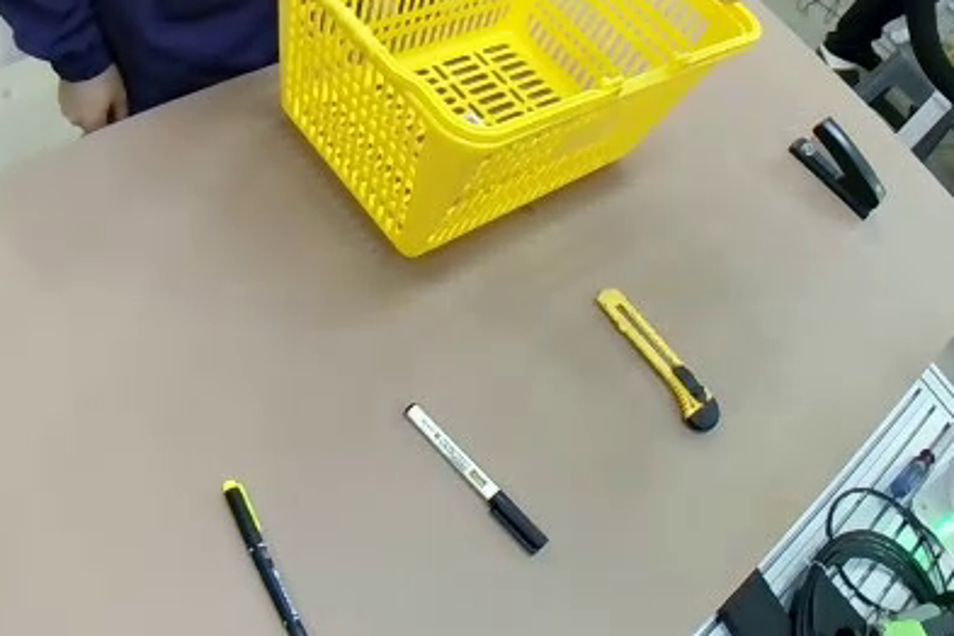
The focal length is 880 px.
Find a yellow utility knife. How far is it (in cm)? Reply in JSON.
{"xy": [697, 406], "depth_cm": 71.3}
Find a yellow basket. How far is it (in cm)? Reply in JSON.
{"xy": [486, 42], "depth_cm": 83.6}
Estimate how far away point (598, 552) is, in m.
0.629
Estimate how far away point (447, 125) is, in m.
0.511
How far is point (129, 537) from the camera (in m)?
0.502
